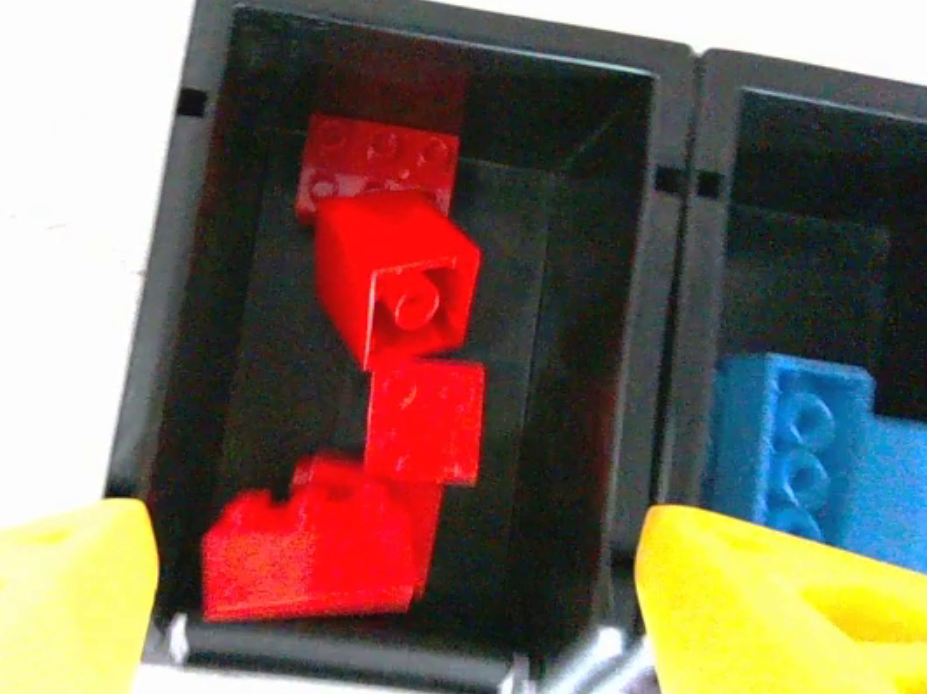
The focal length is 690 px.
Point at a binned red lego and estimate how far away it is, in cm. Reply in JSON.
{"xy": [350, 156], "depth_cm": 21.2}
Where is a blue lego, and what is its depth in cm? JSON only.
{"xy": [805, 462], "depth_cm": 18.6}
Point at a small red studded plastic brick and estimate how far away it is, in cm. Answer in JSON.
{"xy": [334, 471], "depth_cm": 19.2}
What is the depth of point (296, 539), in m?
0.162
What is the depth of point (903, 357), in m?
0.223
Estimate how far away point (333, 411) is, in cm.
22.6
